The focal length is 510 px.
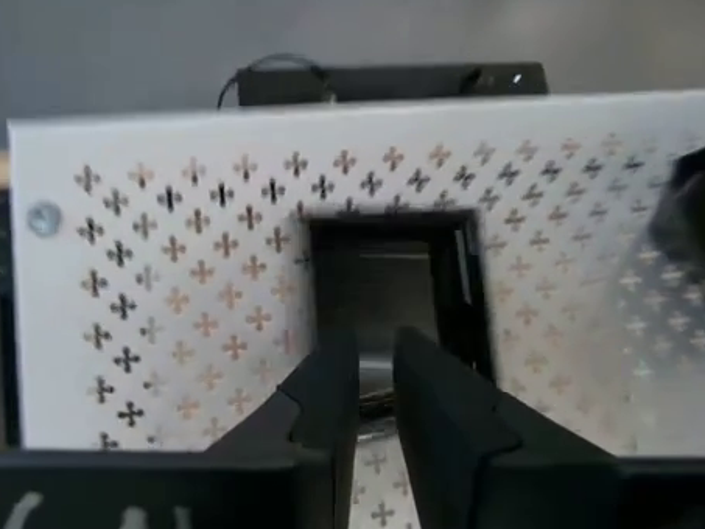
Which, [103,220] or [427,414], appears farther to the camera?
[103,220]

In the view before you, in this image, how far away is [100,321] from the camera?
0.478ft

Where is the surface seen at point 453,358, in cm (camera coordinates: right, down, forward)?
(1.8, 1.6, 8.9)

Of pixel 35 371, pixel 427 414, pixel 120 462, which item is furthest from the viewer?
pixel 35 371

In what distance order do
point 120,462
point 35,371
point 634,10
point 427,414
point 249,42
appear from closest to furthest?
point 120,462 → point 427,414 → point 35,371 → point 249,42 → point 634,10

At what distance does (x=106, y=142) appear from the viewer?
151mm

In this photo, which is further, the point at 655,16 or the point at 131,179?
the point at 655,16

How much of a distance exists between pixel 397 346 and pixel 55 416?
0.353ft

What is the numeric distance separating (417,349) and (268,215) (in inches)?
3.18

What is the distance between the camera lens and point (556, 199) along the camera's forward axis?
174 mm

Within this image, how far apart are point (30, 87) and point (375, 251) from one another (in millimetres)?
1248

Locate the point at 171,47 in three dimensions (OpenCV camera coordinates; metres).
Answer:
(-0.422, -0.507, 1.162)

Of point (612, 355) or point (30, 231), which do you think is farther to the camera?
point (612, 355)

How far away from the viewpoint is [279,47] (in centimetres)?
120.5

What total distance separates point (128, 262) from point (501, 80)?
2.337 feet

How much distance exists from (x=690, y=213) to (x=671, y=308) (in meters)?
0.033

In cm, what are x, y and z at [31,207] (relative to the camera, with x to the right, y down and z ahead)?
(-9.6, -1.7, 14.7)

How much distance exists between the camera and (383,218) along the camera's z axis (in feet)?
0.528

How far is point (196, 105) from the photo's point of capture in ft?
3.783

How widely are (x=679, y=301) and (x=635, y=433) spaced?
4.8 cm

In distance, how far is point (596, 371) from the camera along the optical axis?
0.558ft

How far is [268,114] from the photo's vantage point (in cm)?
16.0

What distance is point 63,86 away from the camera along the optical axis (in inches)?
43.68
